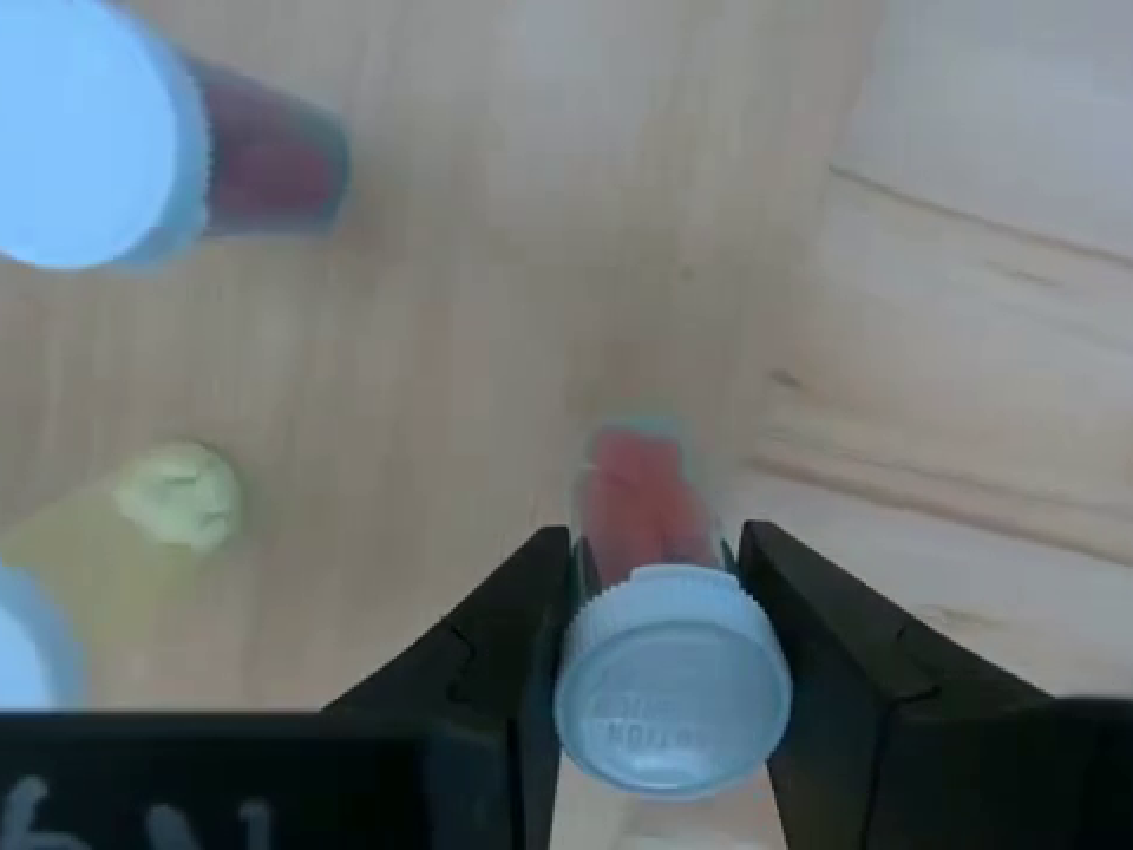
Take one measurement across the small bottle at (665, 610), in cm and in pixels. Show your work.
Actual span ≈ 2.0 cm
Edges: (583, 602), (769, 621)
Span in pixels = √((769 − 583)² + (621 − 602)²) = 187 px
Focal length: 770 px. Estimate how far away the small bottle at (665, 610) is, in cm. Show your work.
Depth = focal length × actual span ÷ span in pixels = 770 × 2.0 ÷ 187 = 8.2 cm
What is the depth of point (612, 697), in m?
0.079
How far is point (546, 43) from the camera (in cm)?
12.7
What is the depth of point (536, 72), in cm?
12.8
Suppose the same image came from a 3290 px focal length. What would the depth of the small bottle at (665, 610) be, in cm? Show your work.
Depth = focal length × actual span ÷ span in pixels = 3290 × 2.0 ÷ 187 = 35.2 cm
